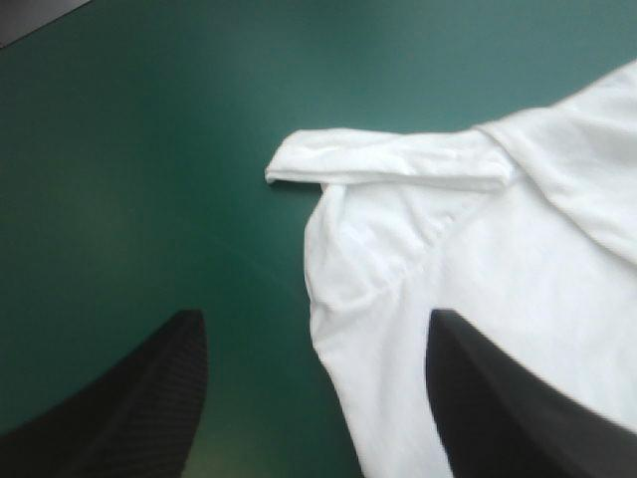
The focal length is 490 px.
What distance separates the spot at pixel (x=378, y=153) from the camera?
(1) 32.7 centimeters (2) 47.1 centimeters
1
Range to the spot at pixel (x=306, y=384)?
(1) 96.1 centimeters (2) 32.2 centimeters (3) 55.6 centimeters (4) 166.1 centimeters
2
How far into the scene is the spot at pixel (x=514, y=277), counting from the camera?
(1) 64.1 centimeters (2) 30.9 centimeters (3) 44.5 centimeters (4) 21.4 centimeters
2
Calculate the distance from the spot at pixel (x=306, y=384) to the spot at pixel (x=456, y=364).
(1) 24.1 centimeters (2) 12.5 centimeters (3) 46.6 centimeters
1
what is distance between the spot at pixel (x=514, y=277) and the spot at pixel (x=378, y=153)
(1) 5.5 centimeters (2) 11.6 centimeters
2
